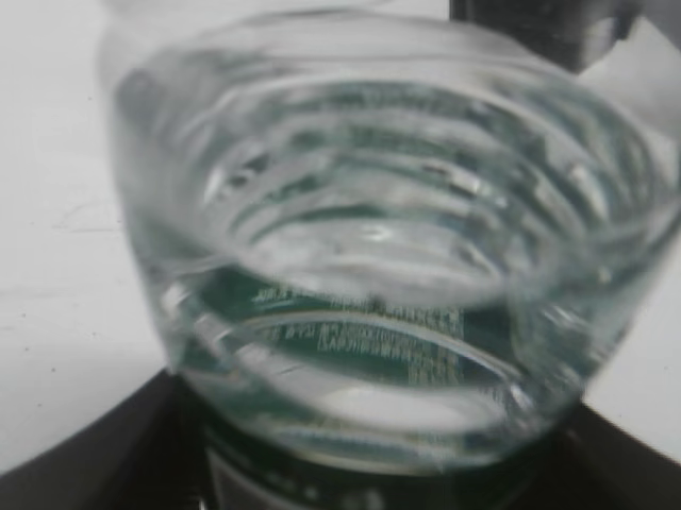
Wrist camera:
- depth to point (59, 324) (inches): 6.8
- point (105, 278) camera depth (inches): 7.4
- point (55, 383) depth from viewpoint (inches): 6.1
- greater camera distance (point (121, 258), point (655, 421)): point (121, 258)
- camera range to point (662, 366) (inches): 6.8
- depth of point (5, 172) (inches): 9.2
